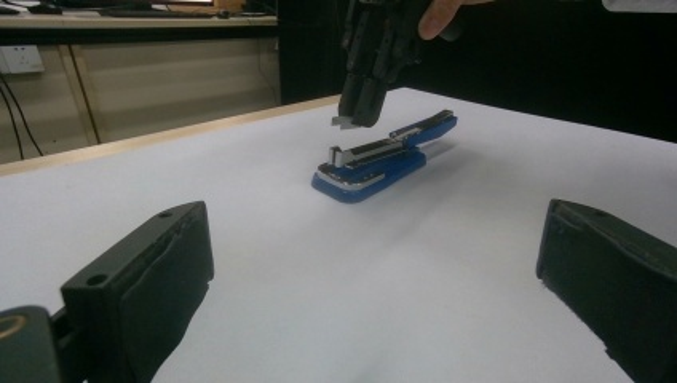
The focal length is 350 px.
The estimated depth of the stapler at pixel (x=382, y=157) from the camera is 34.0 centimeters.
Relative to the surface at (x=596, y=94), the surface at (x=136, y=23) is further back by 48.1 centimeters.
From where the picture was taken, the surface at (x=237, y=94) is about 153.0 centimeters away.
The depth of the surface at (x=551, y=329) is 19.5 centimeters.
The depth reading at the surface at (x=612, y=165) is 42.0 centimeters.
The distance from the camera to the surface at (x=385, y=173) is 33.5 centimeters.
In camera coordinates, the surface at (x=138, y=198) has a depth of 29.2 centimeters.
